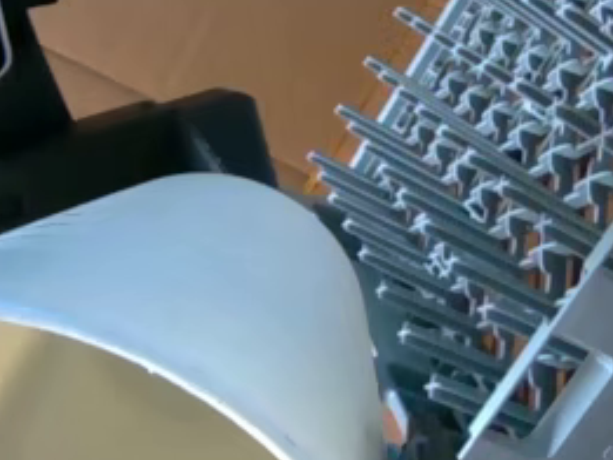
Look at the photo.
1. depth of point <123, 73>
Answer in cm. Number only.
87.8
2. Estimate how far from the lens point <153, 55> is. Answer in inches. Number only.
34.2
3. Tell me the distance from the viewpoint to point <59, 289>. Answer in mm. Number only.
68
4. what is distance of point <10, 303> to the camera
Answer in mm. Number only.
63
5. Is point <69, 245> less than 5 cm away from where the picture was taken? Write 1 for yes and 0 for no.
0
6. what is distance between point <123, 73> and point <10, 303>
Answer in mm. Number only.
855
